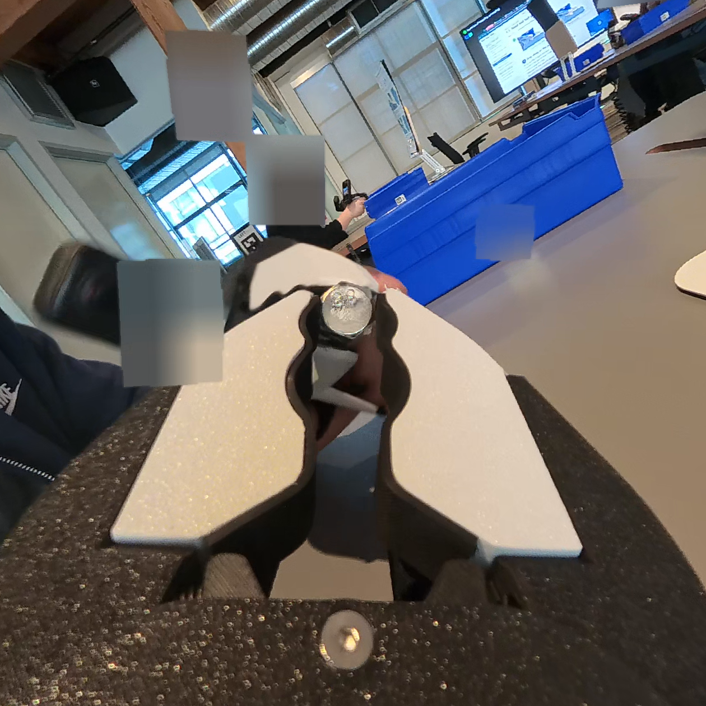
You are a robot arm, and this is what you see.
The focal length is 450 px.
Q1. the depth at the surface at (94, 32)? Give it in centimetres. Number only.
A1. 357

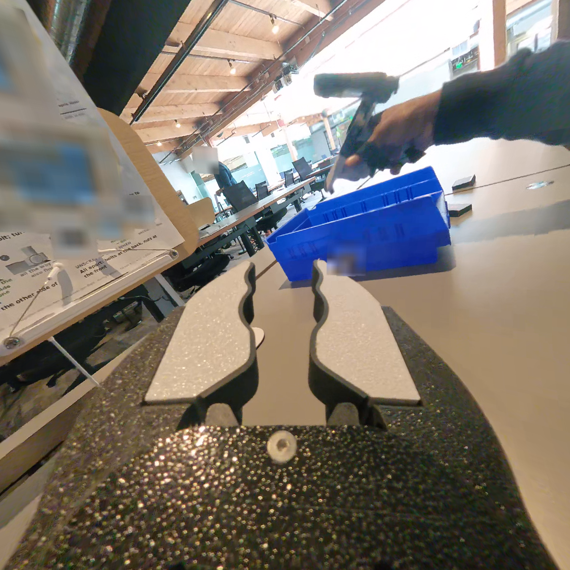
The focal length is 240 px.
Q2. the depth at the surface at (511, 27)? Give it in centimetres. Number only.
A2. 390

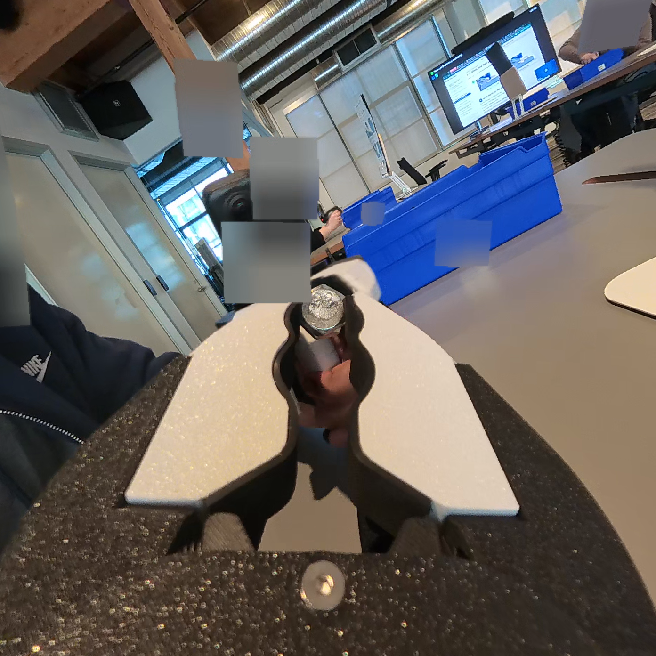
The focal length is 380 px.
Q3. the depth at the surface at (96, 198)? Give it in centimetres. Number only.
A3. 303

